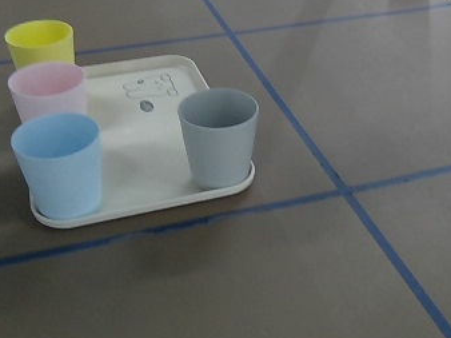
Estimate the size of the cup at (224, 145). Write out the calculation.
Physical size ≈ 10.0 cm
Edges: (213, 88), (233, 185)
Size in the image = √((233 - 213)² + (185 - 88)²) = 99 px
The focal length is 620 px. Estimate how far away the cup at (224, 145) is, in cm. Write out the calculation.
Distance = focal length × physical size / size in the image = 620 × 10.0 / 99 = 62.6 cm
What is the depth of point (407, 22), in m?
1.018
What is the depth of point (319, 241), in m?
0.574
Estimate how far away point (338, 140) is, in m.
0.717
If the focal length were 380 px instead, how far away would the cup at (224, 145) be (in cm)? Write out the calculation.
Distance = focal length × physical size / size in the image = 380 × 10.0 / 99 = 38.4 cm
